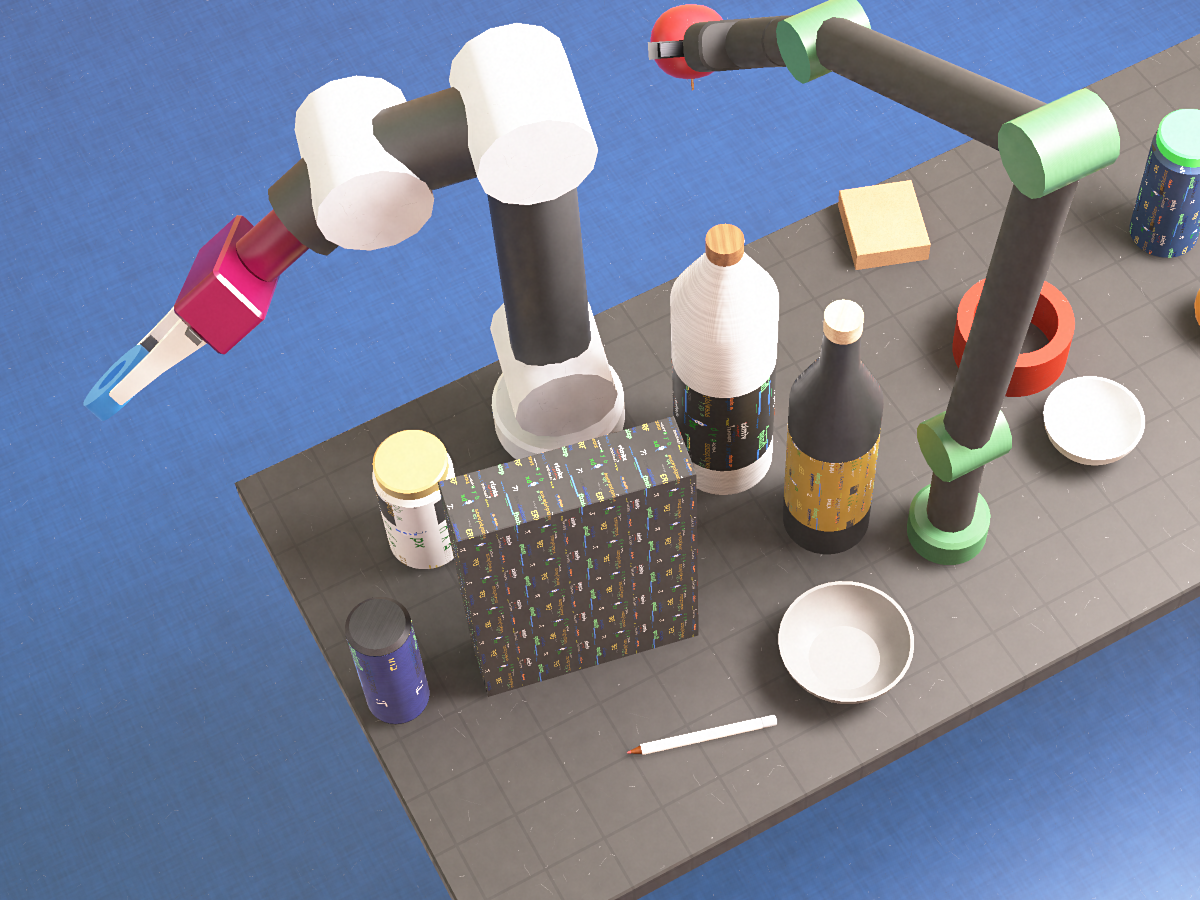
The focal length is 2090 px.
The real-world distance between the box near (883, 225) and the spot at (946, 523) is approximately 0.34m.
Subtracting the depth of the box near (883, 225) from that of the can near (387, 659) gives -0.33m.
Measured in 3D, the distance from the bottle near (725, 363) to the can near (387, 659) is 0.36m.
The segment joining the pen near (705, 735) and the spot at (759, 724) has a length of 0.05m.
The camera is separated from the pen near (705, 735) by 1.73m.
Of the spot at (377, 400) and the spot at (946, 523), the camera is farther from the spot at (377, 400).
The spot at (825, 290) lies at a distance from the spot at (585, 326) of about 0.31m.
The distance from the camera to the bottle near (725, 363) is 1.69m.
